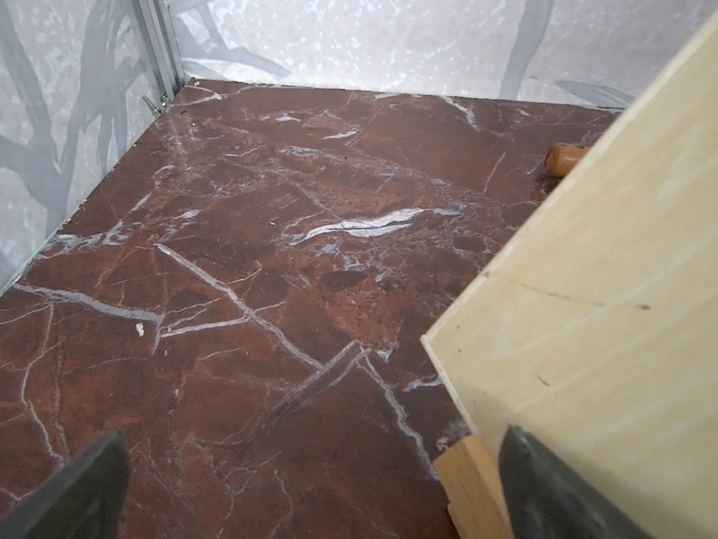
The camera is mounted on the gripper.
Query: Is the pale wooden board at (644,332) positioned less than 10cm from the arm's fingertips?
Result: yes
